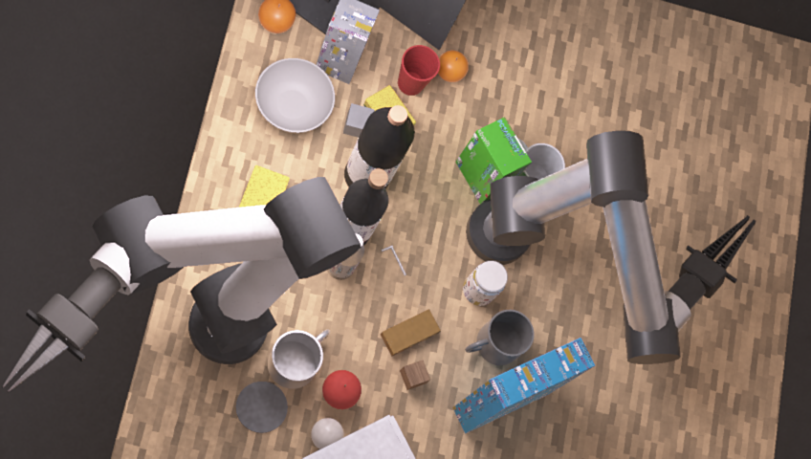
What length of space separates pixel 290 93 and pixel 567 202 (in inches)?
23.60

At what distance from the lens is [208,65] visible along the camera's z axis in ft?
11.25

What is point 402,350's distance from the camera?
2.46m

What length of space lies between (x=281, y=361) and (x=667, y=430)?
72.8 cm

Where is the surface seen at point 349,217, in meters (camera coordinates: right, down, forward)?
(-0.097, -0.021, 2.365)

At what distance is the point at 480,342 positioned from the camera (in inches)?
95.89

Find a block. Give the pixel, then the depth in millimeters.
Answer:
[415,375], 2433 millimeters

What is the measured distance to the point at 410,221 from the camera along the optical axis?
8.392 feet

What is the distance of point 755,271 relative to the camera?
8.752ft

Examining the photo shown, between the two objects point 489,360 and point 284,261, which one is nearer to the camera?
point 284,261

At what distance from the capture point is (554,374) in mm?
2240

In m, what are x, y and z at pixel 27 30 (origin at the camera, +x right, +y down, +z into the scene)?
(-0.932, -0.491, 3.364)

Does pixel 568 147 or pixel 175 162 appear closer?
pixel 568 147

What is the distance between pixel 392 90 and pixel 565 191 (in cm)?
46.2

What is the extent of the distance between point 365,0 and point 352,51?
0.717ft

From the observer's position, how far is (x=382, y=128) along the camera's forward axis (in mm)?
2307

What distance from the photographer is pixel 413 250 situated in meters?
2.54

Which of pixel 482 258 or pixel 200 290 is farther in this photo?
pixel 482 258
